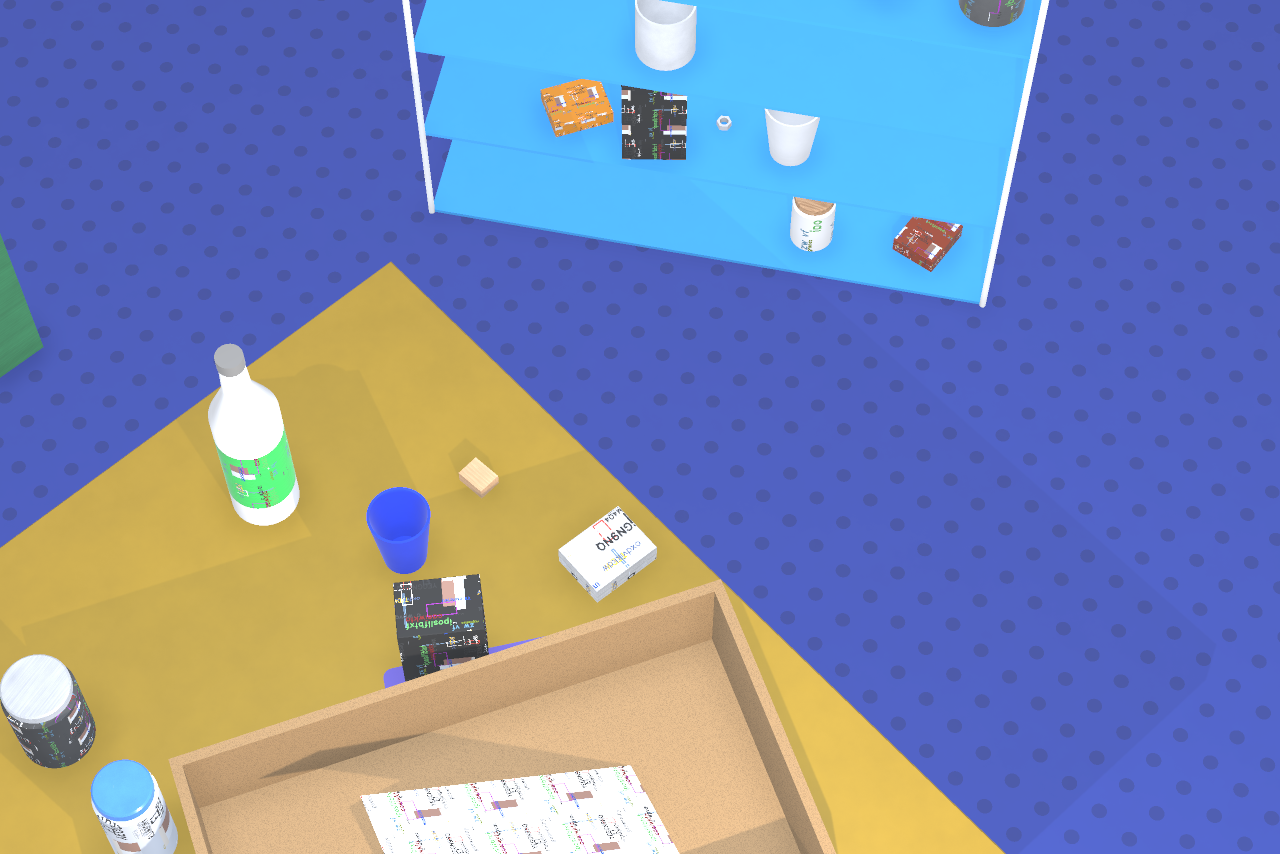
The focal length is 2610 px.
Does the camera see the box seen at (607, 554) at a greater distance than the surface at (444, 233)? Return JSON.
Answer: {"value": false}
Looking at this photo, what's the depth of the block seen at (478, 477)? (in feet) Return JSON.
Answer: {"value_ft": 10}
Who is nearer to the camera, the jar seen at (132, 810) or the surface at (527, 402)? Return JSON.
Answer: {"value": "jar seen at (132, 810)"}
depth from camera for the surface at (221, 437)
(in feet) Return JSON.
Answer: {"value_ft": 9}
Distance of the surface at (712, 562) from the lens? (in feet) Return JSON.
Answer: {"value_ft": 12}
